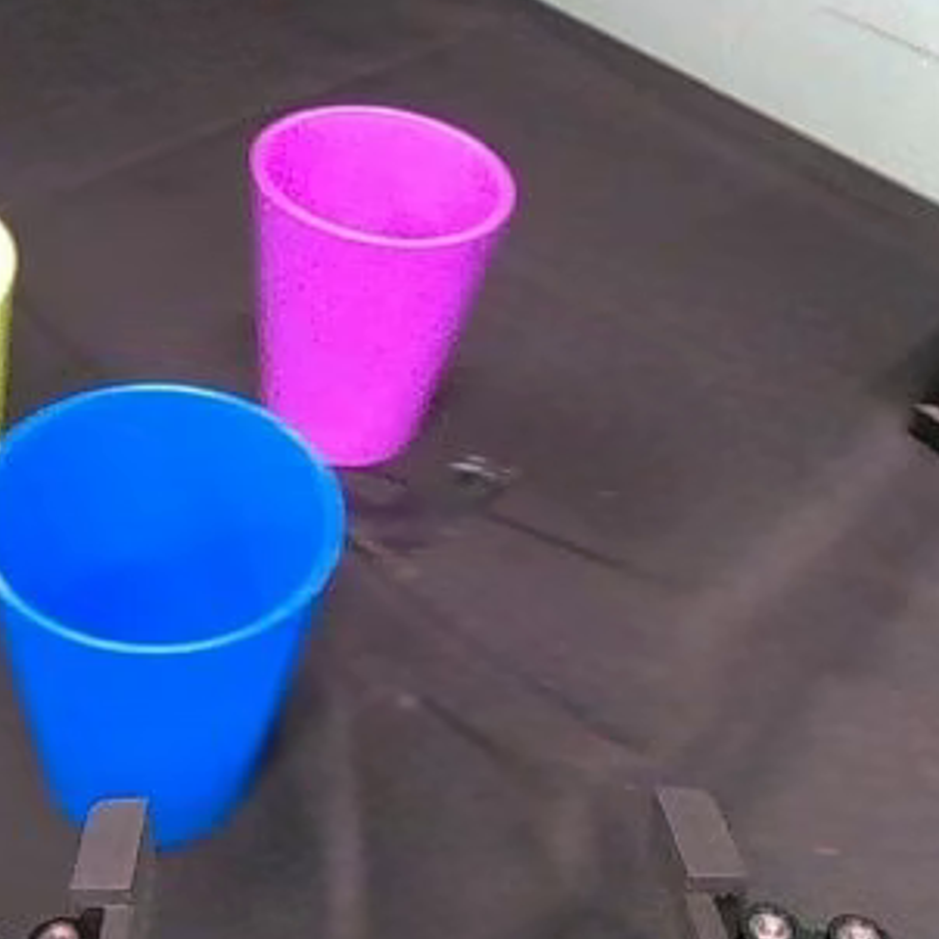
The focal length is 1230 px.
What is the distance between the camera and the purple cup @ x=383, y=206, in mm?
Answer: around 340mm
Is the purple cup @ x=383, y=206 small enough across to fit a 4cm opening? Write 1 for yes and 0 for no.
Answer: 0
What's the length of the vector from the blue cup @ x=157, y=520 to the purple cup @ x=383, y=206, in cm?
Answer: around 12.9cm
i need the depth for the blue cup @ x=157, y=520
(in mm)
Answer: around 256mm
